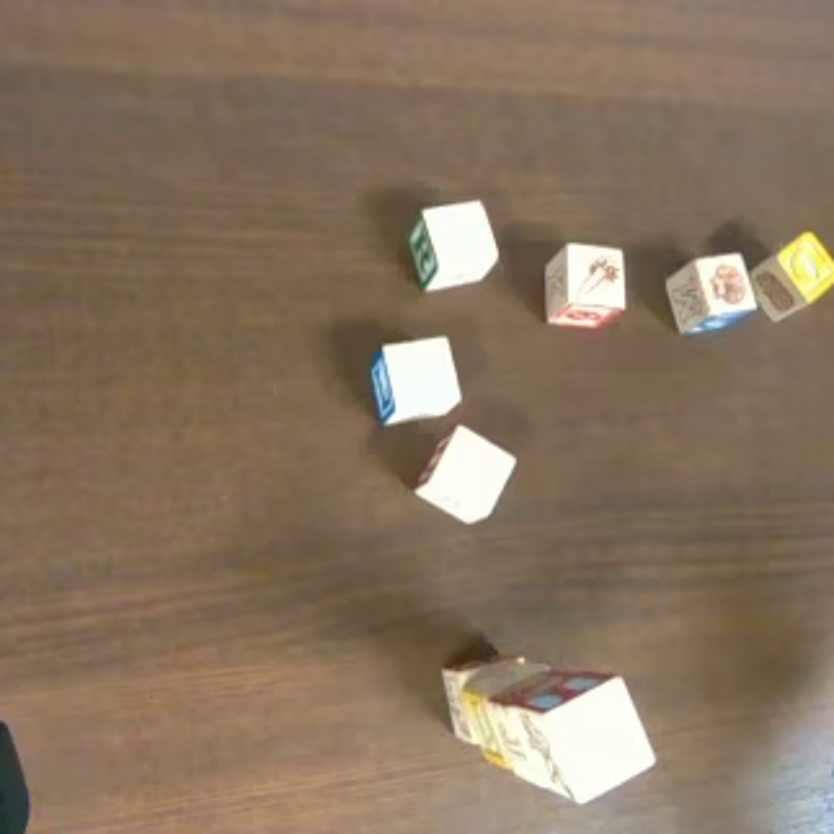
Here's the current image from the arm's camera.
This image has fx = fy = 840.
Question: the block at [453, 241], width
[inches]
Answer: 1.5 in.

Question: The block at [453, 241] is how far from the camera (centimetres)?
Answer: 38.6 cm.

